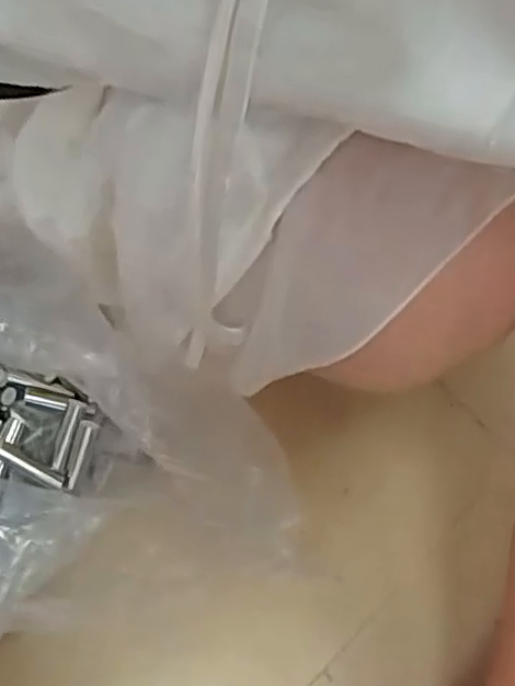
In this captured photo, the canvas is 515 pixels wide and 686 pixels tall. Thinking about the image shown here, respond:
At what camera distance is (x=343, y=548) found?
22.85 inches

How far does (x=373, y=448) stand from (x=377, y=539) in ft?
0.26

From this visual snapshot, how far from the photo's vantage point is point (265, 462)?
37.9cm

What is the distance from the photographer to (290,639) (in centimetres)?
54.9

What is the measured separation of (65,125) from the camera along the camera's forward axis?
0.32 meters

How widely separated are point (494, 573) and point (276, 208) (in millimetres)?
433

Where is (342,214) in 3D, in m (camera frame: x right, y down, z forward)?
(0.030, -0.043, 0.266)

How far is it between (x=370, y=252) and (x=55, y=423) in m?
0.33

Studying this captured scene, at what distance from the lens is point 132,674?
548 mm

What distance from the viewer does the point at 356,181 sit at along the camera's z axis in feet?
0.86

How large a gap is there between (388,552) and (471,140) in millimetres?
445

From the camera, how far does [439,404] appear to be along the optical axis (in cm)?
62.5

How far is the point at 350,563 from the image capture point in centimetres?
57.6

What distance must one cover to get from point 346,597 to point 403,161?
0.41 m

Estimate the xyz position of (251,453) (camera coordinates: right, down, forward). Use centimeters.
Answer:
(-0.3, 6.1, 38.0)

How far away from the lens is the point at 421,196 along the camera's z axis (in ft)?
0.84

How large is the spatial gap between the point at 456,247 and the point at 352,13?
0.282 feet

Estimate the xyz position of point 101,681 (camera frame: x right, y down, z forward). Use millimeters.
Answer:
(-130, 280, 548)
